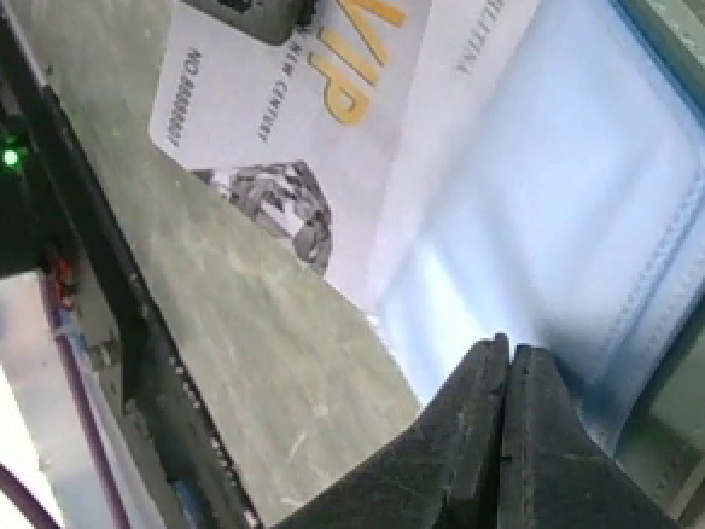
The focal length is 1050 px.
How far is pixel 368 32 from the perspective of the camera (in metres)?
0.157

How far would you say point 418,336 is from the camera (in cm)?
17.6

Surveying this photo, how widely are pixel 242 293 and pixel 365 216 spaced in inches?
4.81

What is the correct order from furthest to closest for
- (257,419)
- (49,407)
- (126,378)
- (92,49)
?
(49,407), (126,378), (92,49), (257,419)

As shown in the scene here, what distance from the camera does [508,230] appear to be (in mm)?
144

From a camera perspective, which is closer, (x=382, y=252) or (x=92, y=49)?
(x=382, y=252)

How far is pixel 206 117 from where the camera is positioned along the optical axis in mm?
192

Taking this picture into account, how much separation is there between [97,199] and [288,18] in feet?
0.918

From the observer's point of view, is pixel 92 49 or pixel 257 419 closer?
pixel 257 419

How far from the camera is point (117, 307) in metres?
0.412

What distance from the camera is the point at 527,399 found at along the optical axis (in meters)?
0.116

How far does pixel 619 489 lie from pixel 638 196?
1.59 inches

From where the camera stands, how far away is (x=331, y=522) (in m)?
0.085

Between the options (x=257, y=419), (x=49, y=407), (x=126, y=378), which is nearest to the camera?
(x=257, y=419)

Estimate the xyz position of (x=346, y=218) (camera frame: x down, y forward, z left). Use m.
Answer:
(-0.008, 0.184, 0.000)

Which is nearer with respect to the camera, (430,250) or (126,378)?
(430,250)

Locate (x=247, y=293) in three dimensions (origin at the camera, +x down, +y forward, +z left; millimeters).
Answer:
(8, 293, 27)

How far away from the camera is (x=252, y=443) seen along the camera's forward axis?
1.094 ft

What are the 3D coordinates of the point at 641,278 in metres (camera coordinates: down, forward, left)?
(0.002, 0.119, -0.034)

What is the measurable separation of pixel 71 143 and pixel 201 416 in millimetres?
132

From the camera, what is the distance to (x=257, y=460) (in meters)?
0.336

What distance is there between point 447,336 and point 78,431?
48.3 cm

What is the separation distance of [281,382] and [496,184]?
0.511 ft
